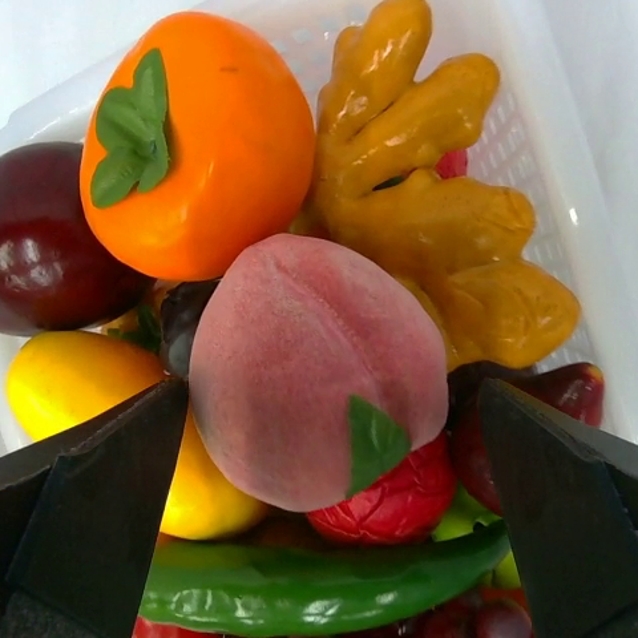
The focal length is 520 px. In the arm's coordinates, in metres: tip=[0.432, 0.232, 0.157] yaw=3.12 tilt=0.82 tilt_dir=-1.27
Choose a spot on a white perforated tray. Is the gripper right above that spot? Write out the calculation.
White perforated tray: at (532, 149)
Spot straight below the gripper: (328, 392)
Offset right in the image ≈ 0.054 m
Offset up in the image ≈ 0.073 m
Image right, in the arm's axes = (cos(yaw), sin(yaw)) = (cos(3.12), sin(3.12)) = (-1.000, 0.022)
Image up, in the arm's axes = (-sin(yaw), cos(yaw)) = (-0.022, -1.000)
Move = offset right * image right + offset up * image up = 0.054 * (-1.000, 0.022) + 0.073 * (-0.022, -1.000) = (-0.056, -0.072) m
Goal = tip + move = (0.432, 0.232) + (-0.056, -0.072) = (0.376, 0.160) m
Distance to move = sqrt((-0.056)^2 + (-0.072)^2) = 0.091 m
Lined up (within 0.02 m)? 0.091 >= 0.02, so no
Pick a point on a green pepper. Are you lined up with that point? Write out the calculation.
Green pepper: at (218, 588)
Spot straight below the gripper: (328, 392)
Offset right in the image ≈ -0.049 m
Offset up in the image ≈ -0.080 m
Image right, in the arm's axes = (cos(yaw), sin(yaw)) = (cos(3.12), sin(3.12)) = (-1.000, 0.022)
Image up, in the arm's axes = (-sin(yaw), cos(yaw)) = (-0.022, -1.000)
Move = offset right * image right + offset up * image up = -0.049 * (-1.000, 0.022) + (-0.080) * (-0.022, -1.000) = (0.051, 0.079) m
Goal = tip + move = (0.432, 0.232) + (0.051, 0.079) = (0.483, 0.311) m
Distance to move = sqrt(0.051^2 + 0.079^2) = 0.094 m
Lined up (within 0.02 m)? 0.094 >= 0.02, so no
